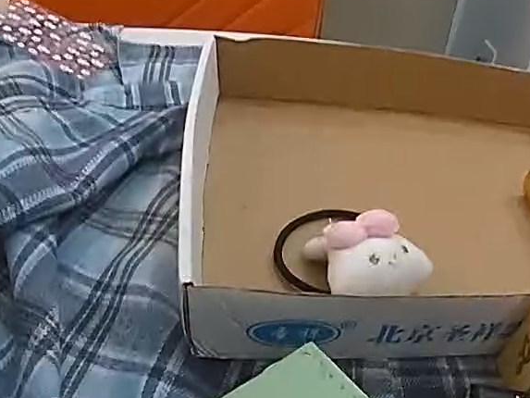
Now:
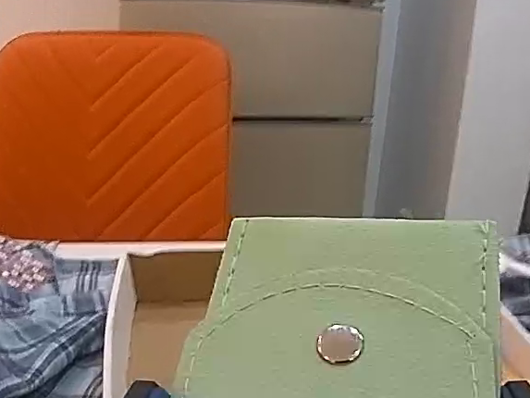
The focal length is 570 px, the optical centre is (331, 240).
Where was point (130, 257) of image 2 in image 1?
[218, 41]
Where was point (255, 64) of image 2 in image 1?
out of view
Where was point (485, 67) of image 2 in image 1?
out of view
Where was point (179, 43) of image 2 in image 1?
out of view
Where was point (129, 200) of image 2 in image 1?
out of view
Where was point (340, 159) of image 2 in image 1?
out of view
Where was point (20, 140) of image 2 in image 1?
out of view
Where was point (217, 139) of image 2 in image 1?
out of view
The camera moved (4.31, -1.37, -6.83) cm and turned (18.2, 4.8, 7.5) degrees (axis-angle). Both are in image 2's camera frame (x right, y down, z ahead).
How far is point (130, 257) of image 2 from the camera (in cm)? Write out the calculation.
Same point in image 1: (218, 41)
Lens distortion: too large to triangulate
Estimated depth: about 37.7 cm
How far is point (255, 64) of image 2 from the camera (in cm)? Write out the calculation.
Same point in image 1: out of view, so can't triangulate
Estimated depth: about 106.2 cm
